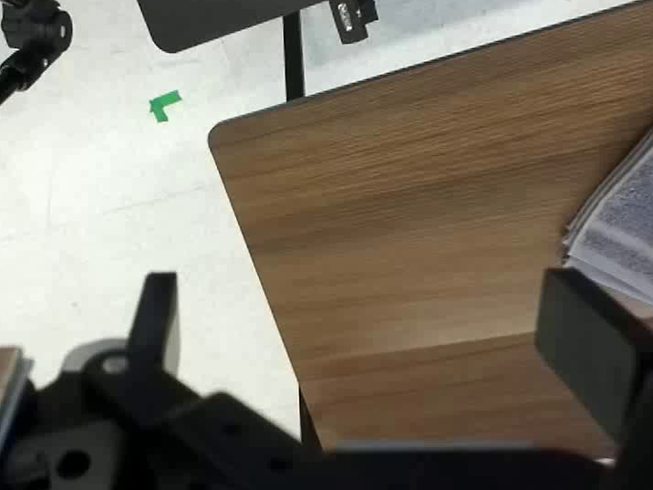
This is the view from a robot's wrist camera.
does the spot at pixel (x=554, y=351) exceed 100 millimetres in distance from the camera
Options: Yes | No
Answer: Yes
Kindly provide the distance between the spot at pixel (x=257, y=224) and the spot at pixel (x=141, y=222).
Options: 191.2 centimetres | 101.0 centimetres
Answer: 101.0 centimetres
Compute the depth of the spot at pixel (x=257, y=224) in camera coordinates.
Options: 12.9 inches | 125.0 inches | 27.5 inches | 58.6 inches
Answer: 27.5 inches
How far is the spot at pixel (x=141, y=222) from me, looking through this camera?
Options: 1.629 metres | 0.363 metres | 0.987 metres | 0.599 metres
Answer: 1.629 metres
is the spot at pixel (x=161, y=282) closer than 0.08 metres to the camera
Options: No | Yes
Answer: No
